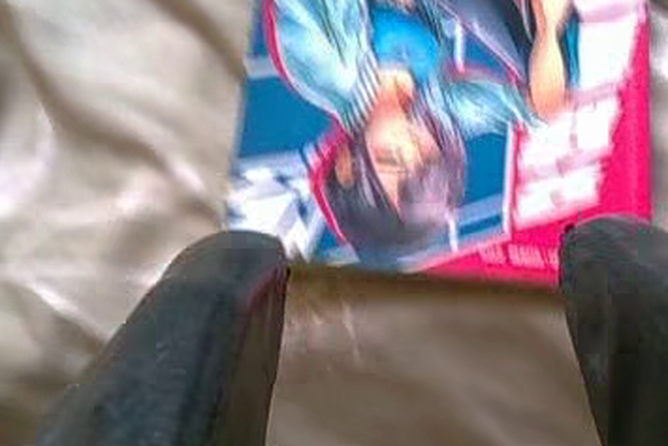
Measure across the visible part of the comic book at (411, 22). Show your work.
Real span ≈ 14.0 cm
Opposite edges: (257, 8), (645, 44)
Apparent span = √((645 − 257)² + (44 − 8)²) = 390 px
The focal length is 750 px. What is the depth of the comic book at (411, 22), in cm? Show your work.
Depth = focal length × real span ÷ apparent span = 750 × 14.0 ÷ 390 = 26.9 cm
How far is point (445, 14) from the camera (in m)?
0.27
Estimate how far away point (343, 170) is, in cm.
25.8
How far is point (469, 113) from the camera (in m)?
0.26
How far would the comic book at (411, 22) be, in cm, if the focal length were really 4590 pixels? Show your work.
Depth = focal length × real span ÷ apparent span = 4590 × 14.0 ÷ 390 = 164.8 cm
